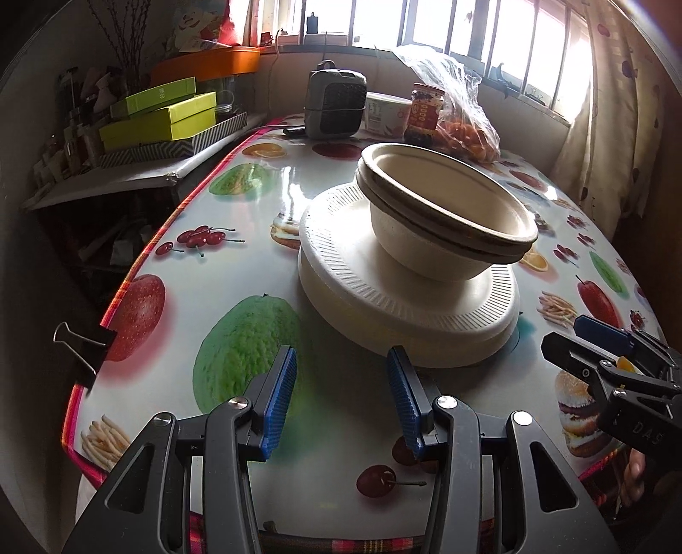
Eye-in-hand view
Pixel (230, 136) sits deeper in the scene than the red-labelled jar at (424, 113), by 6.5 centimetres.
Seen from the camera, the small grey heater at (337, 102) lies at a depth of 35.8 centimetres.
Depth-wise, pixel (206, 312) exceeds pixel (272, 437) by 8.7 centimetres.
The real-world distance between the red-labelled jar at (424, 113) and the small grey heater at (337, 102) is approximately 17.4 centimetres.
